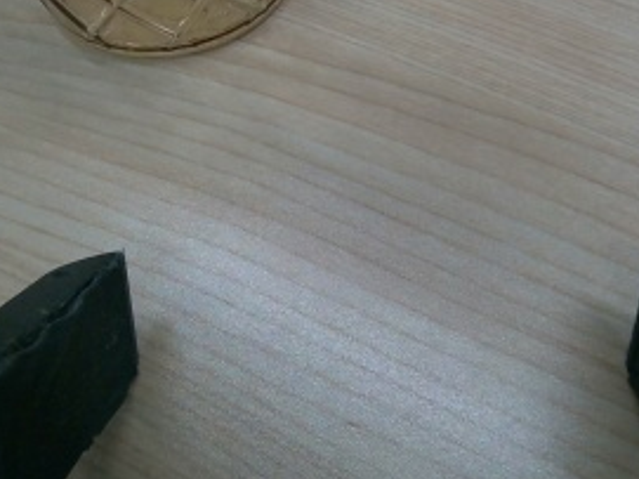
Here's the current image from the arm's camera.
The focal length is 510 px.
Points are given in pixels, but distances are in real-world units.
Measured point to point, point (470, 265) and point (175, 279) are 6 centimeters apart.
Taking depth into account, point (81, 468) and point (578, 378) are 9 centimeters apart.
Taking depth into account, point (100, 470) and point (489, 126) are 11 centimeters apart.
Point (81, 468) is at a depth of 9 centimeters.
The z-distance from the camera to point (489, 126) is 12 centimeters.
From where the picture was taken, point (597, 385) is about 9 centimeters away.
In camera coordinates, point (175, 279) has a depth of 10 centimeters.
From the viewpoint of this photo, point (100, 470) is 9 centimeters away.
